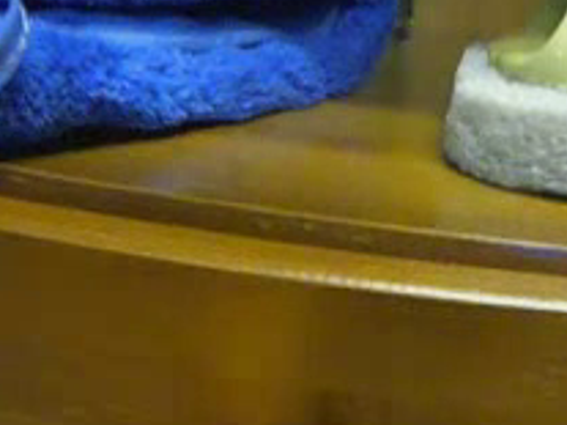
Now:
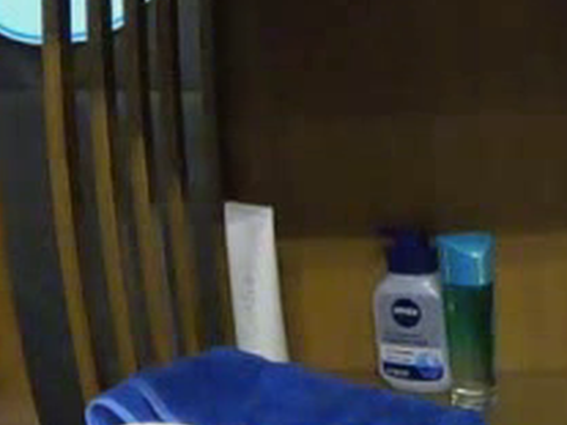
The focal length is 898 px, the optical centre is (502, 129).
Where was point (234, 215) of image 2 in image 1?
out of view
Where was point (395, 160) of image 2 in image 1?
out of view
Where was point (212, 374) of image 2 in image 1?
out of view
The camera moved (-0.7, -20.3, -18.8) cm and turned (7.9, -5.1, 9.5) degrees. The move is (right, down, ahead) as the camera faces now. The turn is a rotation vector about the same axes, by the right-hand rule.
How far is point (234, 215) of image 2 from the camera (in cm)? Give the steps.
In image 1: out of view, so can't triangulate
Depth by eye ≈ 60.8 cm
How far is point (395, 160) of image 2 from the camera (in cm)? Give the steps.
In image 1: out of view, so can't triangulate
Depth by eye ≈ 67.7 cm
